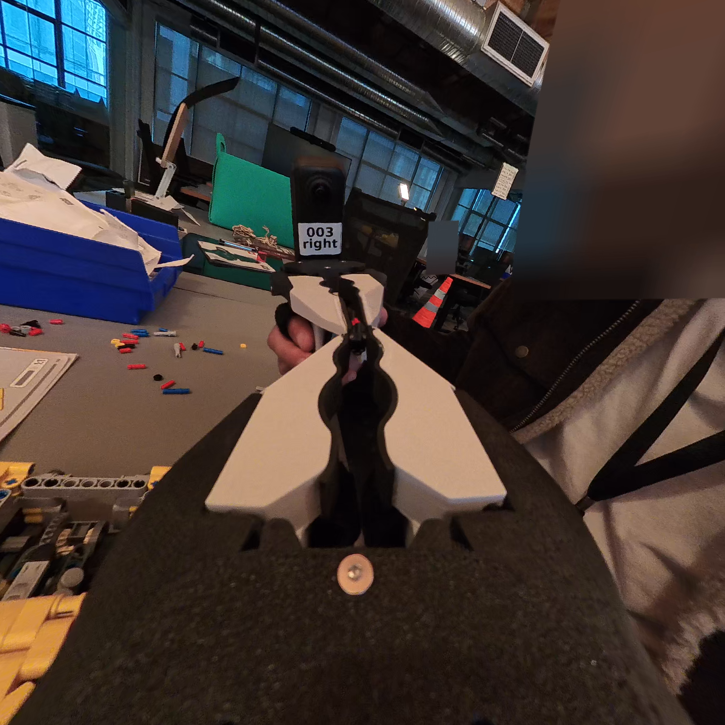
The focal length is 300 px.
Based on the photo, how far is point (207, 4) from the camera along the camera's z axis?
4.083 metres

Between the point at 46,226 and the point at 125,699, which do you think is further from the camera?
the point at 46,226

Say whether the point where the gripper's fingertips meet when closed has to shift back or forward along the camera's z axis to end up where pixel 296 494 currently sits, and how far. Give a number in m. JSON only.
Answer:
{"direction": "back", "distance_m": 0.087}

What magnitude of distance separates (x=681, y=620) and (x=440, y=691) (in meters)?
0.235

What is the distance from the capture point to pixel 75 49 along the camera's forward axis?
4441 millimetres

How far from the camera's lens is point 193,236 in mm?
929

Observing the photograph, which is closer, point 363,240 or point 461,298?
point 363,240

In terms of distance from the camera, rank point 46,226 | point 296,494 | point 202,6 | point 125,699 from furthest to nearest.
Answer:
point 202,6 > point 46,226 > point 296,494 > point 125,699

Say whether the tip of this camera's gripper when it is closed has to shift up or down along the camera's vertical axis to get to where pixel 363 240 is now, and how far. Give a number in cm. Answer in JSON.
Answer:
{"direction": "up", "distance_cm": 50.0}

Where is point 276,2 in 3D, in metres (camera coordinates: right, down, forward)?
(-1.046, -4.384, 3.704)

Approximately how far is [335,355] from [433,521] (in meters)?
0.068

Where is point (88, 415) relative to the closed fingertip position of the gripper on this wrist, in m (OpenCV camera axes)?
(-0.234, 0.060, 0.107)

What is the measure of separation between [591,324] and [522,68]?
4.070 meters

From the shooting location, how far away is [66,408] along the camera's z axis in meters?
0.259

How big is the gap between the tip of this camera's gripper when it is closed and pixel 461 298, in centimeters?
370.0

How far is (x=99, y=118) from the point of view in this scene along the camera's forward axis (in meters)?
4.829

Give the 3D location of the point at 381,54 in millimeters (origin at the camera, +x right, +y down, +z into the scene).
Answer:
(267, -4224, 4172)

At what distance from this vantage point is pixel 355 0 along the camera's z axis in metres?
3.524

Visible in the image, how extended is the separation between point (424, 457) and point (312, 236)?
24.8 cm

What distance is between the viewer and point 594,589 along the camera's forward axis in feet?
0.169

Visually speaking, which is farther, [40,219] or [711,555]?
[40,219]

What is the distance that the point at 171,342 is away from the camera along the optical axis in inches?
15.65

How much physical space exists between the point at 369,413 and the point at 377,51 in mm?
5725

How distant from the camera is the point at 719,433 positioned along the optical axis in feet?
0.686

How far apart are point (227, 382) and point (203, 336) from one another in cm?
11.9

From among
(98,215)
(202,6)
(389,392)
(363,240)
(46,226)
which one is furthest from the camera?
(202,6)

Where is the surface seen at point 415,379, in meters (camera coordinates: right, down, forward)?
(0.018, 0.006, 0.101)
